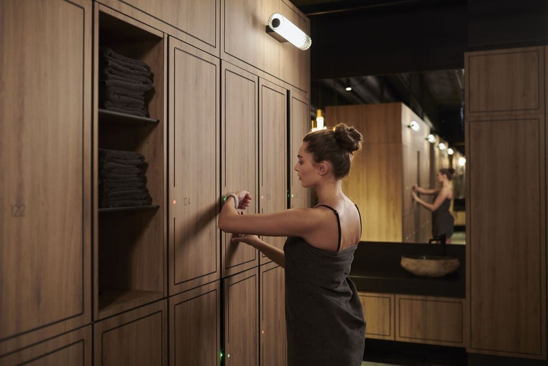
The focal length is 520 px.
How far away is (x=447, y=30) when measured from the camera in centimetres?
476

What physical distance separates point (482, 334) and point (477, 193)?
1.15m

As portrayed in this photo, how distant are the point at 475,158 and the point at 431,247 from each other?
108 centimetres

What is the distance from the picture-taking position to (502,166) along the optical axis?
4.19 metres

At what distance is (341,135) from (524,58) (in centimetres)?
260

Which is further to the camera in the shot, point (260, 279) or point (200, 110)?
point (260, 279)

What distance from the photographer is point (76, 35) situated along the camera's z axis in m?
1.88

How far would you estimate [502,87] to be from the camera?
418cm

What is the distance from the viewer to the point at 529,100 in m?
4.11

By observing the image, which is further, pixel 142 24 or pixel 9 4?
pixel 142 24

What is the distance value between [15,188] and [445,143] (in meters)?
4.22

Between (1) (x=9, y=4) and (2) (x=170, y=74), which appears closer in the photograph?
(1) (x=9, y=4)

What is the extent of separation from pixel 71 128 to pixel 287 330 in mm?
1258

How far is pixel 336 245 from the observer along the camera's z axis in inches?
85.8

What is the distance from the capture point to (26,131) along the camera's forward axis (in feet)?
5.51

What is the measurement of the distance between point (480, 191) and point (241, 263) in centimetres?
225

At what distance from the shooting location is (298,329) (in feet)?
7.38

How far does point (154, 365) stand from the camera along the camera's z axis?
92.2 inches

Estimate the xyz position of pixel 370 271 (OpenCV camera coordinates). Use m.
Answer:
(0.94, 0.86, 5.02)

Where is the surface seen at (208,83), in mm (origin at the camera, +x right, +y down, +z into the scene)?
(-346, -522, 2717)

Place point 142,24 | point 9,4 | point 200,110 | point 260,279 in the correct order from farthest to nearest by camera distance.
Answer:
point 260,279 → point 200,110 → point 142,24 → point 9,4

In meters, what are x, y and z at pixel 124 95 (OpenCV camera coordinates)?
(-0.64, -0.38, 2.22)

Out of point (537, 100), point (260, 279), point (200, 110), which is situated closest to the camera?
point (200, 110)
